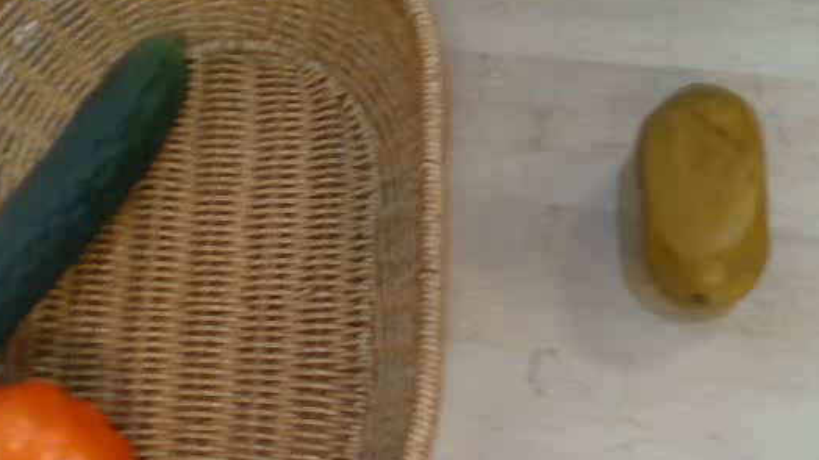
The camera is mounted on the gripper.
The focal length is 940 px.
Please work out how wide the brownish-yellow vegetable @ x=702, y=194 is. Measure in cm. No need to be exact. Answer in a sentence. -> To grasp the brownish-yellow vegetable @ x=702, y=194, the gripper must open about 5 cm.
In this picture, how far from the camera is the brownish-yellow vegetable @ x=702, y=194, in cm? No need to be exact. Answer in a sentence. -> Relative to the camera, the brownish-yellow vegetable @ x=702, y=194 sits at a depth of 36 cm.
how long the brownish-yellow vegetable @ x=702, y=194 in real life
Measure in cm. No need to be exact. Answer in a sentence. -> At full length, the brownish-yellow vegetable @ x=702, y=194 measures close to 9 cm.
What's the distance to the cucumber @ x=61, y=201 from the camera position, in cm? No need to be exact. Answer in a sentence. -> From the viewpoint of this photo, the cucumber @ x=61, y=201 is 41 cm away.
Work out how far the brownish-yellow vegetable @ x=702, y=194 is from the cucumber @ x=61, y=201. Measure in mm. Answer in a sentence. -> Going straight from the brownish-yellow vegetable @ x=702, y=194 to the cucumber @ x=61, y=201 covers 270 mm.
